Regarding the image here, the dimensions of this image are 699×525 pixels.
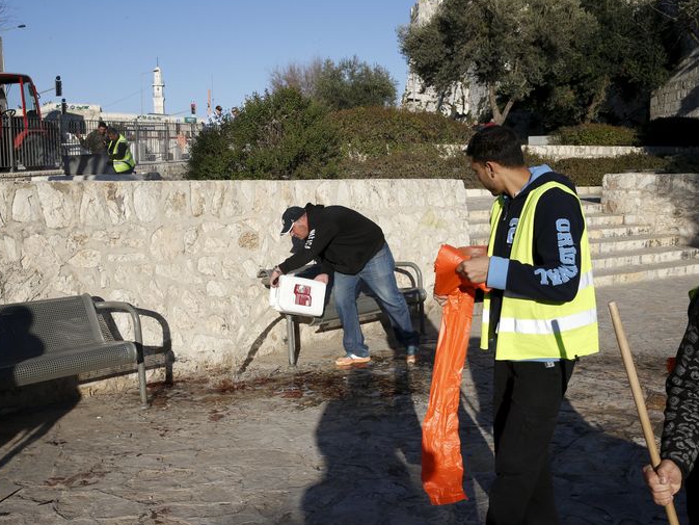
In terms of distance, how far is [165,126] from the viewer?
3296cm

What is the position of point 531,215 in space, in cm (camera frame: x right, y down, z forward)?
(67, -17, 296)

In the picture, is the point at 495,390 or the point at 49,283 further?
the point at 49,283

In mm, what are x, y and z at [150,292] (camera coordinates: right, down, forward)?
(-1610, 243, 6479)

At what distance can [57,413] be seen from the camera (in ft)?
18.5

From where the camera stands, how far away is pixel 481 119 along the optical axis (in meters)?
38.0

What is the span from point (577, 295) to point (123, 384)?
4225mm

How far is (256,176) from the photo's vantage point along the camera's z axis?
11.3 metres

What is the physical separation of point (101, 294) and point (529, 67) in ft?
89.2

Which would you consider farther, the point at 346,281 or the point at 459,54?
the point at 459,54

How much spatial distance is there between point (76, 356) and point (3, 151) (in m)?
17.8

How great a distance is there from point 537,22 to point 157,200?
26580mm

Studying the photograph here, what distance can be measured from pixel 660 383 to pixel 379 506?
315cm

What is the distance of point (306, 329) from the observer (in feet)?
24.7

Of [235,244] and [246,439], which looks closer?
[246,439]

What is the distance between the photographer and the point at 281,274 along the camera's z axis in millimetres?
6504

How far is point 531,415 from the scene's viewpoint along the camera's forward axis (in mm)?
2881

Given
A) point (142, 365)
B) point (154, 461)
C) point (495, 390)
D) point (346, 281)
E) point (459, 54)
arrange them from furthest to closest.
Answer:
point (459, 54) > point (346, 281) > point (142, 365) > point (154, 461) > point (495, 390)

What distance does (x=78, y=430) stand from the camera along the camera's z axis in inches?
207

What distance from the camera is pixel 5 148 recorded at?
69.3 feet

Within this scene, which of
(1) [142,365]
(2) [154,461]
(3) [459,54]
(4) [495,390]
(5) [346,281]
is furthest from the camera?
(3) [459,54]

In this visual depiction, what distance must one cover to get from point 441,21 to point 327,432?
2800 cm

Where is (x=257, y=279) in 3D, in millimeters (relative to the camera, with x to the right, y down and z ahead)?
(-826, 149, 7166)
